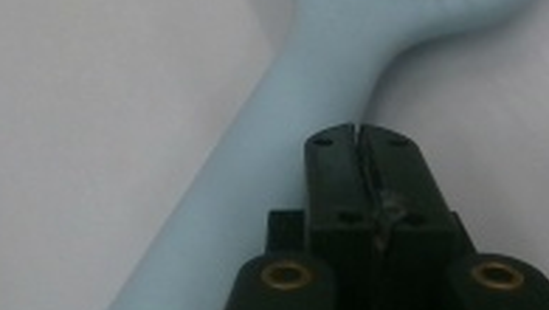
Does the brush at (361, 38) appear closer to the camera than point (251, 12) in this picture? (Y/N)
Y
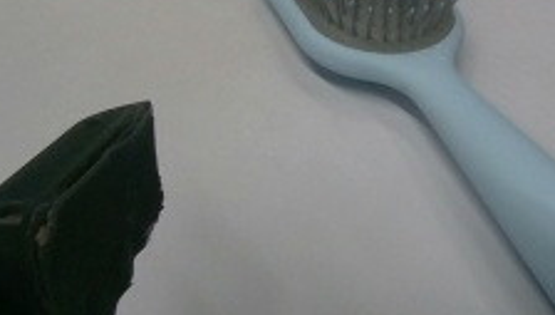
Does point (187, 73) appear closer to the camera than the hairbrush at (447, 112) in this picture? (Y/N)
N
